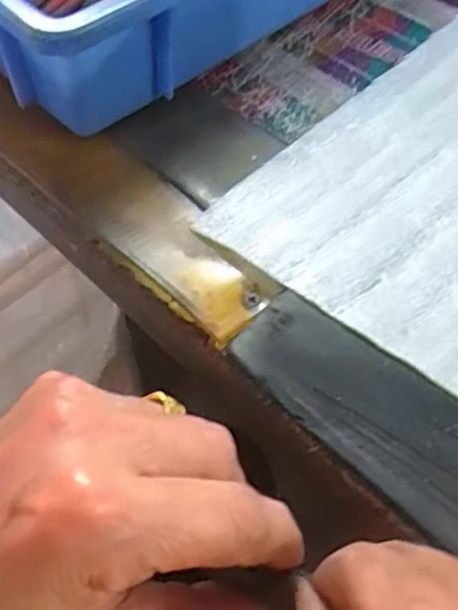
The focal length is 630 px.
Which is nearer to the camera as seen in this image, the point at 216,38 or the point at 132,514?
the point at 132,514

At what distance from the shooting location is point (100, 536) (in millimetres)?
136

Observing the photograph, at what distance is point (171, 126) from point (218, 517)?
0.246m

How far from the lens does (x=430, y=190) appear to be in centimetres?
32.5

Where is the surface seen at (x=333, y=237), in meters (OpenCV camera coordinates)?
(0.048, -0.032, 0.300)

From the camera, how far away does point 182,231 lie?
0.989 ft

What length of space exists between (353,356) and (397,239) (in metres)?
0.073

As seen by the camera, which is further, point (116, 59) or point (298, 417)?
point (116, 59)

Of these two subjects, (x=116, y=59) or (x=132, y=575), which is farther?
(x=116, y=59)

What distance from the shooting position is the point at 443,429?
24.8 cm

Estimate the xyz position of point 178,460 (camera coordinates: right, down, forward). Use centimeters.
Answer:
(-1.4, 4.1, 16.7)

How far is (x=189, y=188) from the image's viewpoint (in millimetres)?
318

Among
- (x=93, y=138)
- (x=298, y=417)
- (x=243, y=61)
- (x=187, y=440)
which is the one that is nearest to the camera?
(x=187, y=440)

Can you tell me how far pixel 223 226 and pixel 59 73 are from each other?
106 millimetres

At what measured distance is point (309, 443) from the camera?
249 mm

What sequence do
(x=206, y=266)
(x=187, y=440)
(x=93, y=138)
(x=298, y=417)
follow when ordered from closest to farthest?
(x=187, y=440) → (x=298, y=417) → (x=206, y=266) → (x=93, y=138)

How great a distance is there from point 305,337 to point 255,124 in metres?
0.144

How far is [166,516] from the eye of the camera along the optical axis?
14.5cm

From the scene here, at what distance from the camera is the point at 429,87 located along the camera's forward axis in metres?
0.372

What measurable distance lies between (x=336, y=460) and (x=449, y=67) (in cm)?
25.8

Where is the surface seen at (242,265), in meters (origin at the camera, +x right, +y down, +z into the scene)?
(0.006, -0.019, 0.297)

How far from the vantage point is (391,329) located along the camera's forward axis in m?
0.272
